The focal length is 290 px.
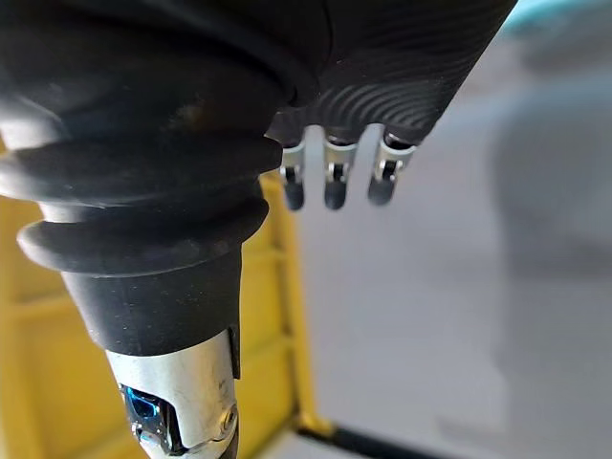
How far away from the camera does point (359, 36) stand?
64 mm

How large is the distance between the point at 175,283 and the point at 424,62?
8.2cm

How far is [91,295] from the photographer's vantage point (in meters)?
0.064

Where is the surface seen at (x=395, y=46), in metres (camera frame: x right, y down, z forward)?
(0.023, -0.046, 0.067)

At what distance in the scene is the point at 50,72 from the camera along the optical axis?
38 mm

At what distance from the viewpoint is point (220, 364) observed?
8.5 centimetres

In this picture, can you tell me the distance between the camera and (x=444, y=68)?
2.93 inches

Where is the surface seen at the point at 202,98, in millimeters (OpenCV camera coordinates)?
(-16, -24, 48)

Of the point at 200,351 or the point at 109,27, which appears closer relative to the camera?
the point at 109,27

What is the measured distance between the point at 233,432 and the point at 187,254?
75 mm

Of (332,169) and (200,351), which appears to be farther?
(332,169)

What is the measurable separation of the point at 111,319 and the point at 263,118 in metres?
0.058

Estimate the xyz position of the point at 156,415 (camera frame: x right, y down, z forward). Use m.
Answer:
(-0.040, 0.050, 0.081)

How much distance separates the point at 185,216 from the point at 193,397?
0.056 meters

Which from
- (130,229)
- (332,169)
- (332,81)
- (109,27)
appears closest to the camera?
(109,27)

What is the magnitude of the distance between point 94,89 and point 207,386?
7.8 centimetres

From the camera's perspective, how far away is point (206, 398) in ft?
0.283

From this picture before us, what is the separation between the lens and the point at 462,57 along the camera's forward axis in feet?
0.233

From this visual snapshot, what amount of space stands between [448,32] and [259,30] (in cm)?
4.6

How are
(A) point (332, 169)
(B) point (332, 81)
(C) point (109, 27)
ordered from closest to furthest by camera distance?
1. (C) point (109, 27)
2. (B) point (332, 81)
3. (A) point (332, 169)

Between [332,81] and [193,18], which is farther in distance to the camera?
[332,81]

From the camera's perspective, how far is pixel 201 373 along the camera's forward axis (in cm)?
8.1

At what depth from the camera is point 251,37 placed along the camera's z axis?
4.6 centimetres
